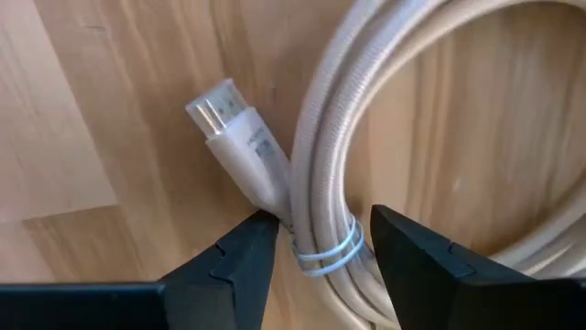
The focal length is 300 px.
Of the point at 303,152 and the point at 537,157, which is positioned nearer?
the point at 303,152

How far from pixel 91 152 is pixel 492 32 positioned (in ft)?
0.423

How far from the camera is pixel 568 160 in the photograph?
11.3 centimetres

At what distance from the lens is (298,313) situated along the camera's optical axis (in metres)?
0.126

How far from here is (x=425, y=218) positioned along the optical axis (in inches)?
4.54

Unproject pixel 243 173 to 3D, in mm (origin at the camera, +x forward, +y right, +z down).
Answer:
(82, -15, 2)

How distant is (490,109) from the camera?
101 millimetres

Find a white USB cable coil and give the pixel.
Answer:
(320, 138)

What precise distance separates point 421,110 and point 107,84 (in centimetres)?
9.6

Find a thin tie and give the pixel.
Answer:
[326, 256]

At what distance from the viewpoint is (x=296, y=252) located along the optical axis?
0.309 ft

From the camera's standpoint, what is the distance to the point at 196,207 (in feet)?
0.333

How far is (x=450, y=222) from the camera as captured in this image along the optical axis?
118 millimetres

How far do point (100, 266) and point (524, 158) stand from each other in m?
0.161

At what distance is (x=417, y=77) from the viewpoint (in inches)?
3.69

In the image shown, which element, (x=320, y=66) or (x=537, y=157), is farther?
(x=537, y=157)

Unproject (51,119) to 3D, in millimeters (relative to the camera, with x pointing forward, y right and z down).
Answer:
(85, -72, -13)

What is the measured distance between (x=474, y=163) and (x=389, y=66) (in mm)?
57
